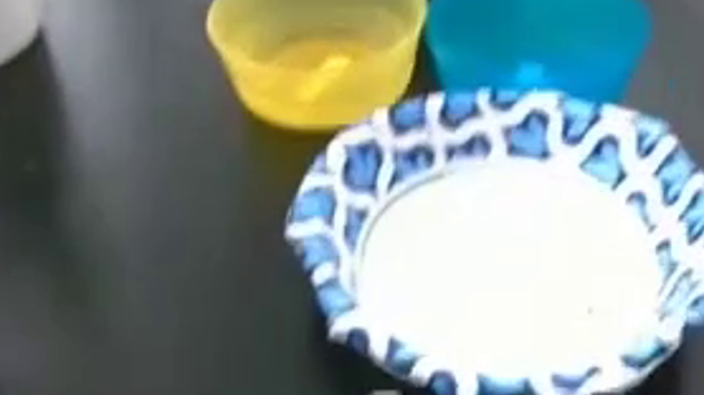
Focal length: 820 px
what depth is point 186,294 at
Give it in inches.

14.5 in

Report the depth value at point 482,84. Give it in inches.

16.4 in

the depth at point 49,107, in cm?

48.5 cm

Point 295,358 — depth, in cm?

33.9 cm

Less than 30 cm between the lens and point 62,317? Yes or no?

No

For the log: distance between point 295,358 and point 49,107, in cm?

23.6 cm

